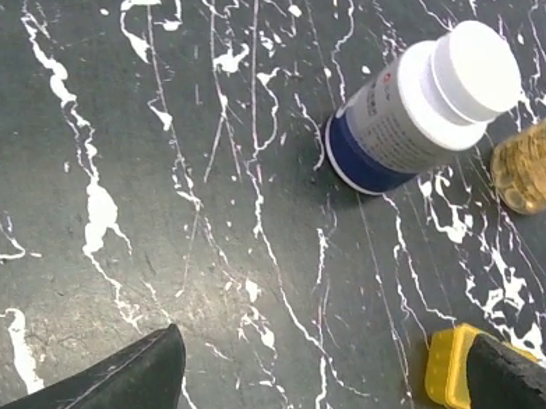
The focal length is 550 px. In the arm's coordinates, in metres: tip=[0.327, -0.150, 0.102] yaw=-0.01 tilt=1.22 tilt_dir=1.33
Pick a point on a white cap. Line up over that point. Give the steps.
White cap: pixel (475, 70)
Where the gripper would land: (209, 373)
Error right in the image: about 0.067 m
Error up in the image: about 0.113 m
Image right, in the arm's axes = (cos(yaw), sin(yaw)) = (cos(-0.01), sin(-0.01)) = (1.000, -0.010)
Image up, in the arm's axes = (-sin(yaw), cos(yaw)) = (0.010, 1.000)
Move = error right * image right + error up * image up = 0.067 * (1.000, -0.010) + 0.113 * (0.010, 1.000) = (0.068, 0.112) m
Target = tip + move = (0.327, -0.150) + (0.068, 0.112) = (0.395, -0.038) m
Distance to move = sqrt(0.068^2 + 0.112^2) = 0.131 m
Already lined up (within 0.02 m)? 0.131 >= 0.02, so no
